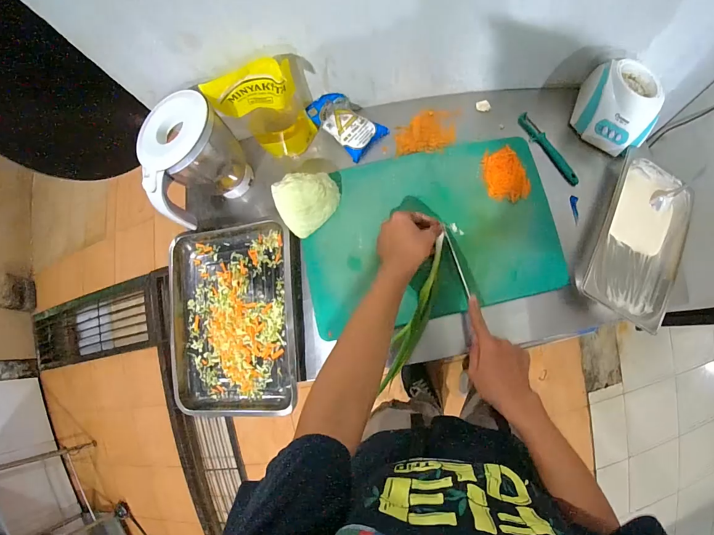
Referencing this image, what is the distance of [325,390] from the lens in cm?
37.8

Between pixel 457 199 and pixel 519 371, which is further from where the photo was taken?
pixel 457 199

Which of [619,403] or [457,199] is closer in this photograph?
[457,199]

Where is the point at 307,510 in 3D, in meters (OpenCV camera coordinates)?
(-0.047, 0.195, 0.261)

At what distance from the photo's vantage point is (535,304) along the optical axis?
1749 millimetres

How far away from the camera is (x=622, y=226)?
590 millimetres

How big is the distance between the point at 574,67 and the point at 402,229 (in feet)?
1.611

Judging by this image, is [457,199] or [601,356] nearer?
[457,199]

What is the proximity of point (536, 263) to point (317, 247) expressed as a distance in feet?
1.283

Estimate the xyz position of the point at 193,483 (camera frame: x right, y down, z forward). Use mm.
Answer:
(-784, 941, 1403)

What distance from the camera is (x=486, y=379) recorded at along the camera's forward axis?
1.627ft

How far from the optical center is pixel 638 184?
57.8 centimetres

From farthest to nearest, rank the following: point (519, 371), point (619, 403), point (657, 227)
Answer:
point (619, 403) → point (657, 227) → point (519, 371)

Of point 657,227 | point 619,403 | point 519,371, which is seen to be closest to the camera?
point 519,371

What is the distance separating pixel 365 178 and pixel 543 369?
43.17 inches

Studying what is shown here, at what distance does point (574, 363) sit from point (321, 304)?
3.660ft

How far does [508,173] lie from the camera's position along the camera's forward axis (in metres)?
0.629

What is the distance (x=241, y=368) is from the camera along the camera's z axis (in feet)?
2.148

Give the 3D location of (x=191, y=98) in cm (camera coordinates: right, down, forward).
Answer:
(-26.0, -26.2, 50.1)

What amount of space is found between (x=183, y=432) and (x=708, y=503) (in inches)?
106.91

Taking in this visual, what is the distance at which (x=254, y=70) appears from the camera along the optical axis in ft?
1.609

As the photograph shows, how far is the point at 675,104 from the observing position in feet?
2.029

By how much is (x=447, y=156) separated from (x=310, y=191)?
255 millimetres
